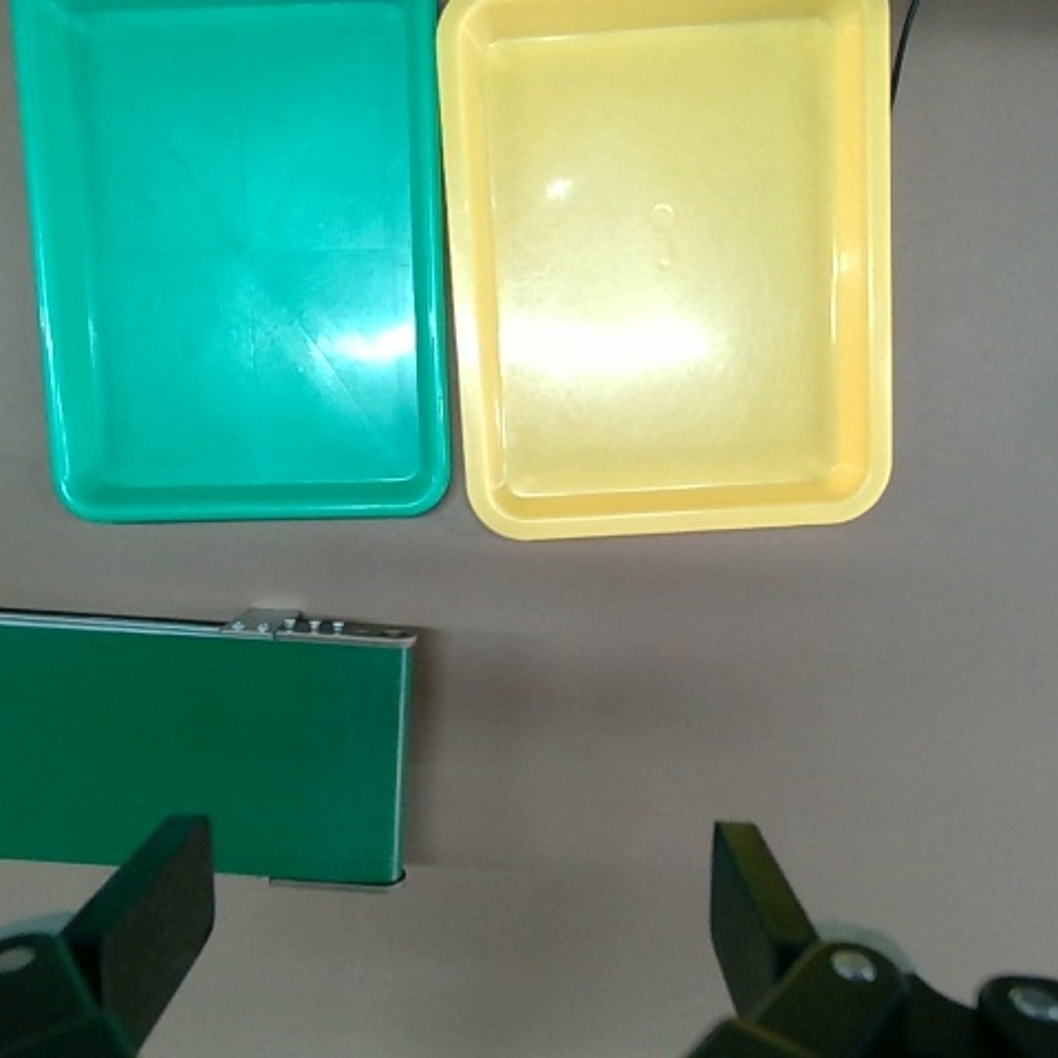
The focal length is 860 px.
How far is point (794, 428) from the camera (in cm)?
55.3
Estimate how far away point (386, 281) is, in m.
0.54
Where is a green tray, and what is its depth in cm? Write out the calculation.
Position in the image: (234, 181)
Opposite edges: (34, 263), (440, 251)
Size in pixels = sqrt((440 - 34)^2 + (263 - 251)^2) = 406 px
Real size: about 25.1 cm
Distance = focal length * real size / size in pixels = 860 * 25.1 / 406 = 53.2 cm
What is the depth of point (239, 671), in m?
0.51
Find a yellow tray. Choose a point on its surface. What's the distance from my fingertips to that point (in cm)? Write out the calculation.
Where the fingertips would meet: pixel (469, 843), depth: about 16.4 cm
Yellow tray: pixel (664, 166), depth: about 53.3 cm
Ahead = object depth - fingertip depth = 53.3 - 16.4 = 36.9 cm
Right of the fingertips: about 9.8 cm
Down from the fingertips: about -29.0 cm
Distance = sqrt(ahead^2 + right^2 + down^2) = sqrt(36.9^2 + 9.8^2 + (-29.0)^2) = 47.9 cm
